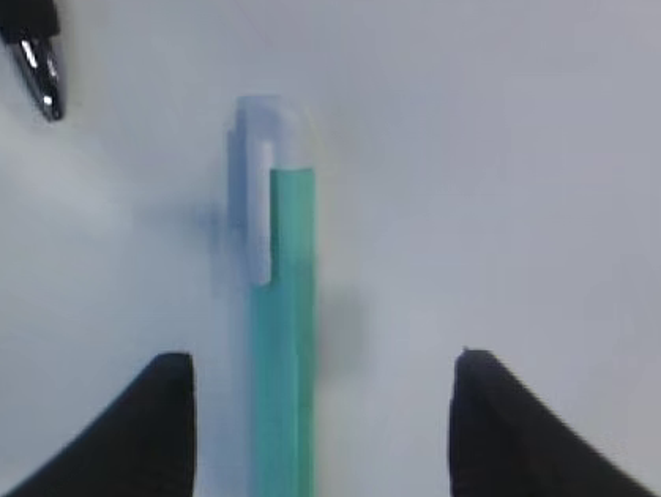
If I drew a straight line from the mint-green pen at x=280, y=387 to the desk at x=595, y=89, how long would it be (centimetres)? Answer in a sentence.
The Euclidean distance from the mint-green pen at x=280, y=387 to the desk at x=595, y=89 measures 9.0 centimetres.
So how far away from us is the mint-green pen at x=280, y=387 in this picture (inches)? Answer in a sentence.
The mint-green pen at x=280, y=387 has a depth from the camera of 6.6 inches.
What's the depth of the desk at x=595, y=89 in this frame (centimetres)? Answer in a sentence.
Looking through the camera, the desk at x=595, y=89 is about 15.9 centimetres away.
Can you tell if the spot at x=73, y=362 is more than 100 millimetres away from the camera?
yes
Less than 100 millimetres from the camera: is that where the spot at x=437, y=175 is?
no
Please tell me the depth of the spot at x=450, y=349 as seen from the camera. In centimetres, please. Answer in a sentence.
The spot at x=450, y=349 lies at roughly 17.8 centimetres from the camera.
